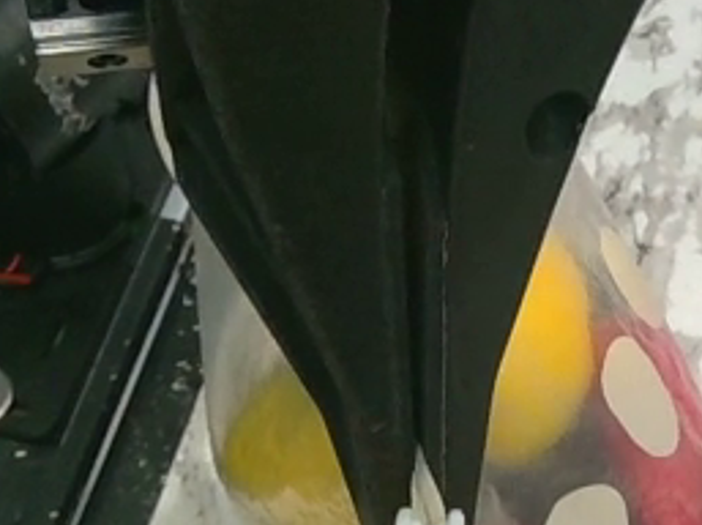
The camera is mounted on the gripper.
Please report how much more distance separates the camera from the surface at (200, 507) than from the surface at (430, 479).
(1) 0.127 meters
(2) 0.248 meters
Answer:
2
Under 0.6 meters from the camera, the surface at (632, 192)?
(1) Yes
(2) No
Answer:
1
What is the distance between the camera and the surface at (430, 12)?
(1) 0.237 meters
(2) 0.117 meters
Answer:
2
